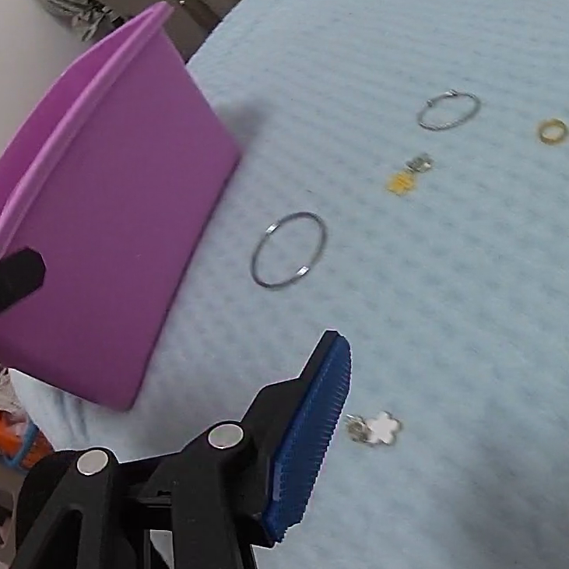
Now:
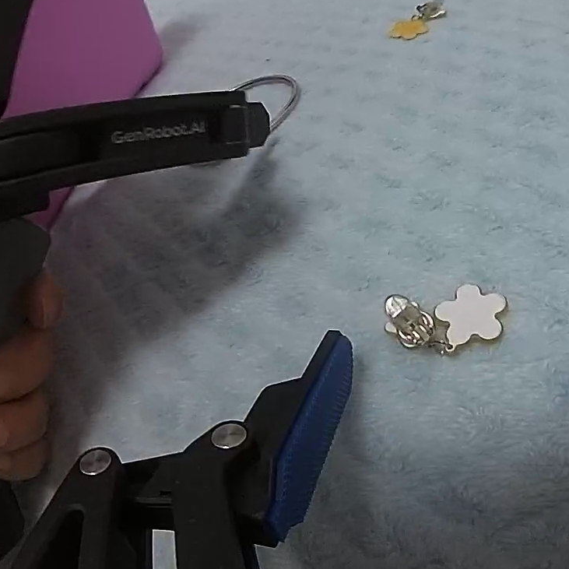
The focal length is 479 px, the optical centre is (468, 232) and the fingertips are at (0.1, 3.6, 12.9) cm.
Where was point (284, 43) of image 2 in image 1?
[321, 174]
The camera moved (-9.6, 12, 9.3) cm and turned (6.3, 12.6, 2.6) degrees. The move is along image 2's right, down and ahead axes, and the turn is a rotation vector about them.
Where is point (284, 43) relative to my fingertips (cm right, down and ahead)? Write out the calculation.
Match in image 1: (321, 174)
Lens distortion: too large to triangulate
Estimated depth ≈ 27.0 cm
Right of the camera ≈ -11.6 cm
Down from the camera ≈ -11.9 cm
From the fingertips = (right, down, depth) - fingertips = (-11.6, -11.9, 27.0) - (0.1, 3.6, 12.9) = (-11.7, -15.5, 14.1) cm
Between the fingers? no
